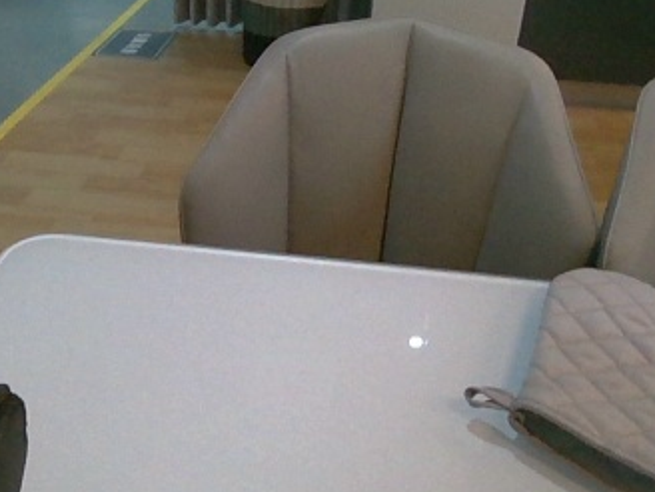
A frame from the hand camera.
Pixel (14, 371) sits 25 in from the camera.
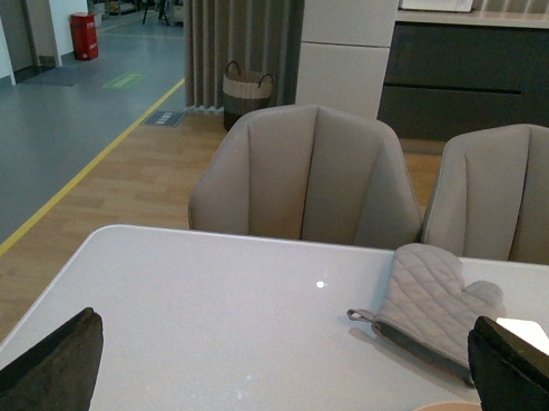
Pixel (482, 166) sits 34 in from the camera.
